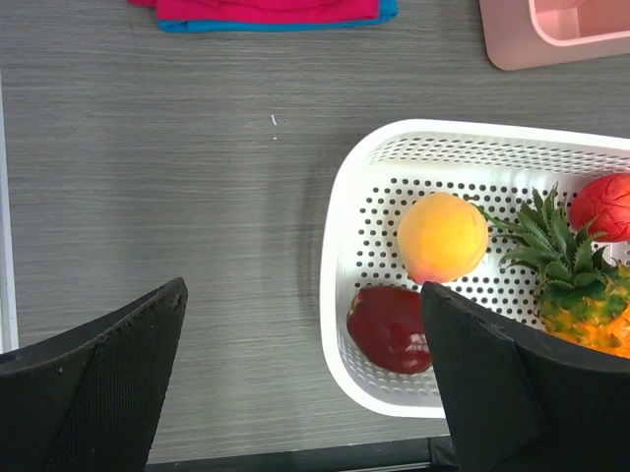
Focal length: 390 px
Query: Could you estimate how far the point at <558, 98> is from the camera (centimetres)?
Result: 40.7 cm
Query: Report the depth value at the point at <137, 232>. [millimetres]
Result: 359 mm
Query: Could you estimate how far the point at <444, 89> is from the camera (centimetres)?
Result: 39.0 cm
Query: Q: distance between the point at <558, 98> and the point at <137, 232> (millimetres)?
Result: 451 mm
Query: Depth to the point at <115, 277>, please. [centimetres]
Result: 35.9 cm
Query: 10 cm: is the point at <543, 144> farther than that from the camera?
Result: yes
